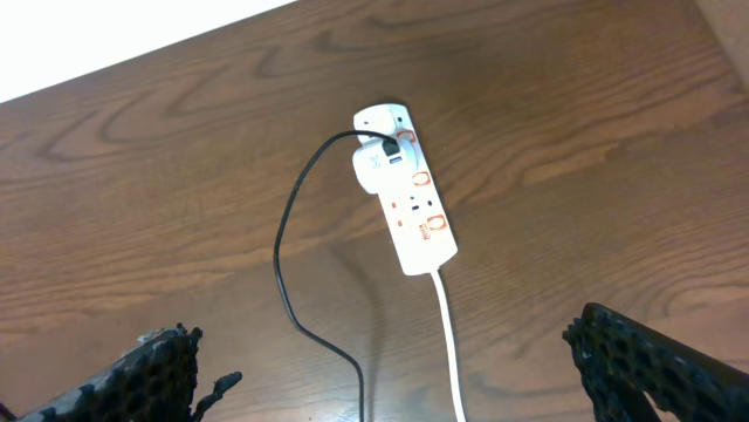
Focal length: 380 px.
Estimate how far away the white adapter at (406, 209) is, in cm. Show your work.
True size ≈ 20.5 cm
Endpoints: (369, 108), (430, 272)
Size in pixels = √((430 - 369)² + (272 - 108)²) = 175 px
Distance from the camera = focal length × true size / size in pixels = 380 × 20.5 / 175 = 44.5 cm
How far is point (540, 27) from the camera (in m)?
0.488
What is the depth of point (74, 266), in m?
0.495
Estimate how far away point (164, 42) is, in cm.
54.4
